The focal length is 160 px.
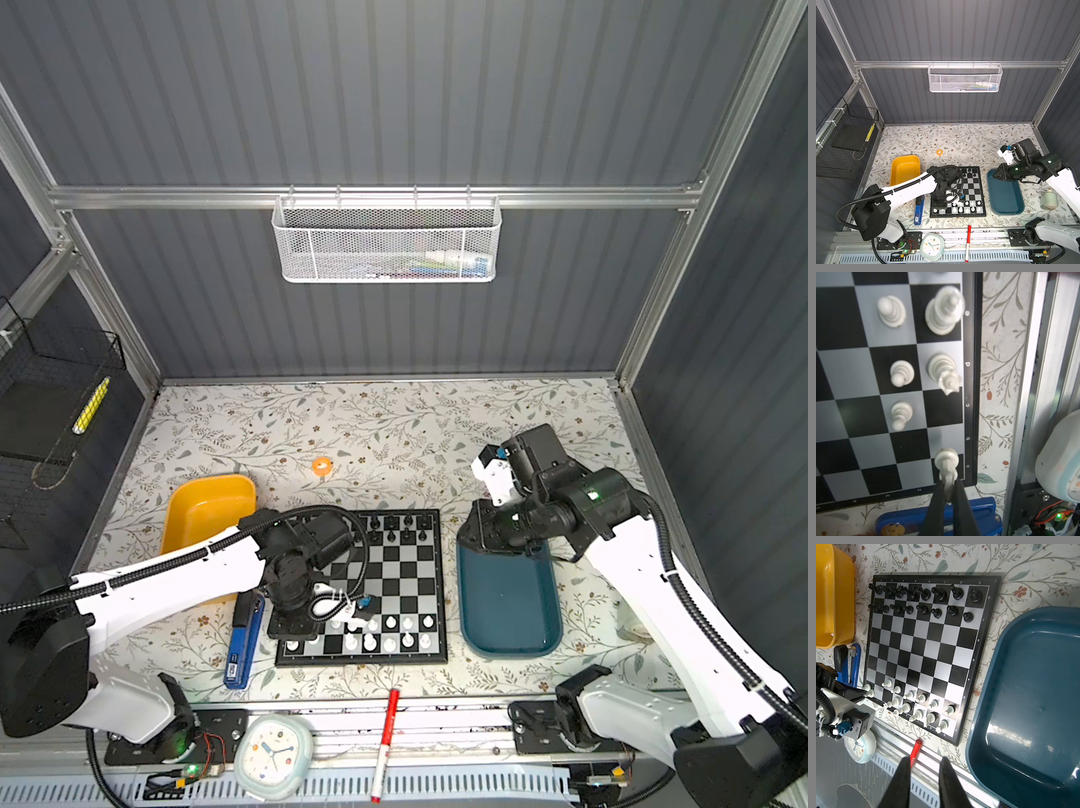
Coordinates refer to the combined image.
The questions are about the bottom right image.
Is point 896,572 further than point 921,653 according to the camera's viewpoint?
Yes

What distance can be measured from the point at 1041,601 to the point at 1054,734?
186mm

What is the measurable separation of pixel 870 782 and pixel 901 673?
13.60 inches

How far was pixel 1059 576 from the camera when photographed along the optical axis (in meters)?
0.24

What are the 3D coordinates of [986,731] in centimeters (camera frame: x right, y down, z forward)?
(6.7, 9.4, 29.9)

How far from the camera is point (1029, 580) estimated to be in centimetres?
25.6

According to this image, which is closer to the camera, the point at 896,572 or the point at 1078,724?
the point at 1078,724

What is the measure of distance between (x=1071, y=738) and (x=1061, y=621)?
156 millimetres

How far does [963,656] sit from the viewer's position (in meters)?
0.29

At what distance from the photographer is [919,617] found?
0.31m

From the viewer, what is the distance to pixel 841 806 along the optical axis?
0.52 metres

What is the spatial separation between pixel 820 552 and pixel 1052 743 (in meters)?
0.64

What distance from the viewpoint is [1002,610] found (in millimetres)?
274

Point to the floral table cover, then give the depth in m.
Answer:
(1049, 570), 0.247 m

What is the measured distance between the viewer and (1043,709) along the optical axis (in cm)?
26.5

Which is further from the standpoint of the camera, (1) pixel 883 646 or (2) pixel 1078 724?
(1) pixel 883 646

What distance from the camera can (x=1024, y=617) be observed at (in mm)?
204

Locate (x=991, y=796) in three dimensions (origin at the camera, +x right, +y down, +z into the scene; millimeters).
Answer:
(79, 213, 313)
